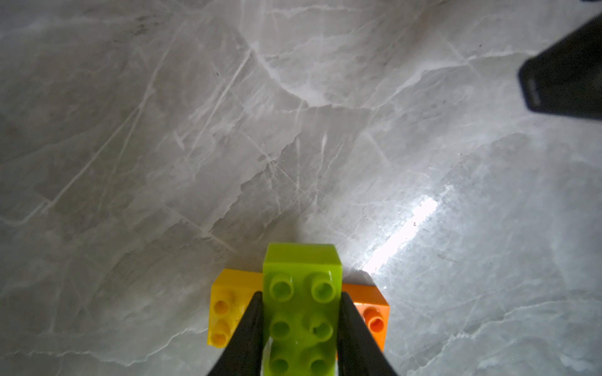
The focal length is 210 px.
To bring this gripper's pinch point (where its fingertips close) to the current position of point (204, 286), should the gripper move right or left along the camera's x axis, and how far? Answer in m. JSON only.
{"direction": "left", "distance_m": 0.059}

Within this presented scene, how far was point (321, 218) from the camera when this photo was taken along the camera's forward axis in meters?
0.13

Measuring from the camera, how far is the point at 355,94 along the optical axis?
12.3 cm

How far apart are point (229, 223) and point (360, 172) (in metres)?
0.09

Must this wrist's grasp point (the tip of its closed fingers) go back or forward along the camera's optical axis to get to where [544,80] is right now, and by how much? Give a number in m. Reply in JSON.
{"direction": "back", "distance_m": 0.037}

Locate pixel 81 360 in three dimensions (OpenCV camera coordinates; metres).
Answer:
(-0.139, 0.104, 0.135)

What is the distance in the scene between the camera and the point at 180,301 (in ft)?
0.43

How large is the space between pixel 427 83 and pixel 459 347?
15.6cm

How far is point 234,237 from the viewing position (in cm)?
12.9

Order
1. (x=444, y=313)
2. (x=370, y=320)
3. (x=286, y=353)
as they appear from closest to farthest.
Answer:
(x=286, y=353) → (x=370, y=320) → (x=444, y=313)

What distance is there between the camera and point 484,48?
122 mm

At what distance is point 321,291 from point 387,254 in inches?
2.60

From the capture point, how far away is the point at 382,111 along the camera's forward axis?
4.88 inches

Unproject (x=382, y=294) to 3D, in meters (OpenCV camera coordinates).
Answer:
(0.052, 0.064, 0.133)

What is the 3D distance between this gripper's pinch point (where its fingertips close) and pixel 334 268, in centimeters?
2.7

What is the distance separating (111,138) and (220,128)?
6.5 centimetres

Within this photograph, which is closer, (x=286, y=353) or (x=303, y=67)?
(x=286, y=353)

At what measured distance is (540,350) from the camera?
0.447ft

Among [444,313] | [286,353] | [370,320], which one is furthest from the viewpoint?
[444,313]

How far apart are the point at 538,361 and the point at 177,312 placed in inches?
9.23

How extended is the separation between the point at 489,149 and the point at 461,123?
0.02m

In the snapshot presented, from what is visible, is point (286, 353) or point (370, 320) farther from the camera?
point (370, 320)

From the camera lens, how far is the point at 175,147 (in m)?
0.12

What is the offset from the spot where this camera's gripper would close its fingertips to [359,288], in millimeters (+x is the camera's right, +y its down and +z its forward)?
(36, 7, 32)

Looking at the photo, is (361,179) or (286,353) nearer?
(286,353)

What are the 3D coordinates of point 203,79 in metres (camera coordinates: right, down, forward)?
(-0.055, -0.058, 0.122)

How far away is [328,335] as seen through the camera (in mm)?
83
